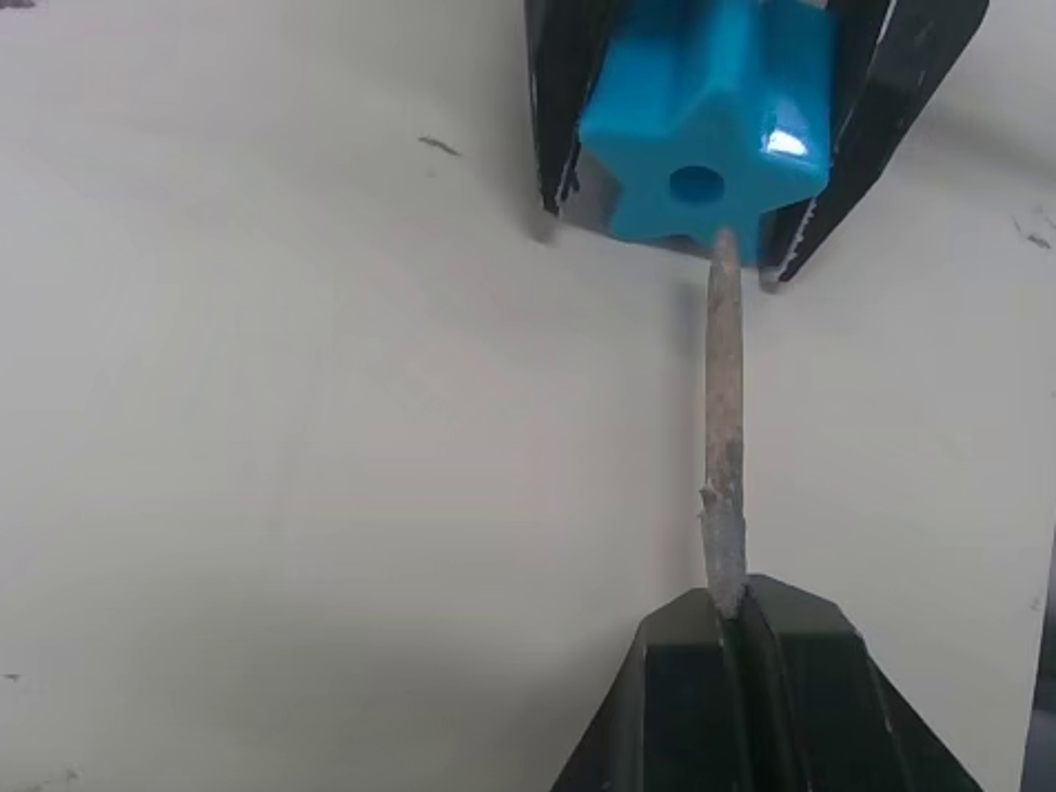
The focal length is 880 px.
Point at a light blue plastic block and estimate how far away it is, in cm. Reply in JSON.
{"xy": [708, 109], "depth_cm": 10.3}
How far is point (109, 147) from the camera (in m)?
0.118
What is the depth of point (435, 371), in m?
0.115
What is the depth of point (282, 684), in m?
0.097
